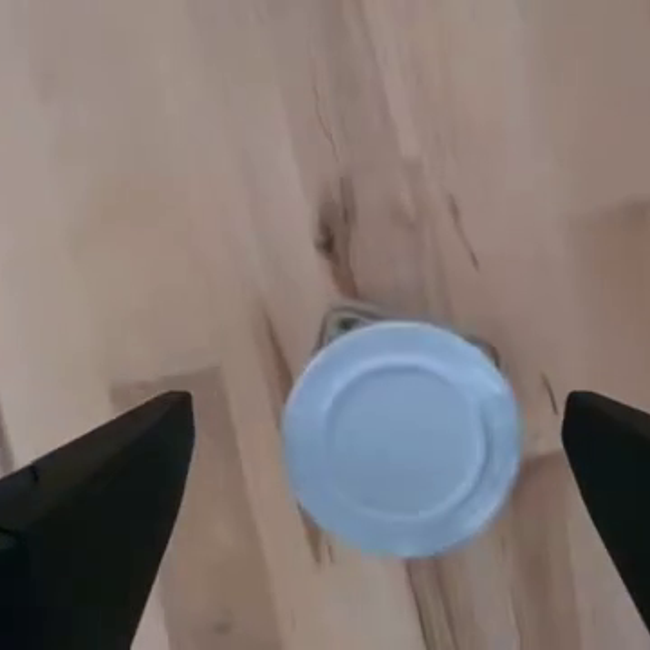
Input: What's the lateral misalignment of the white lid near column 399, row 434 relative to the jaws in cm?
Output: right: 0.2
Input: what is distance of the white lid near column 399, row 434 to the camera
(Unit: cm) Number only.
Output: 10.6
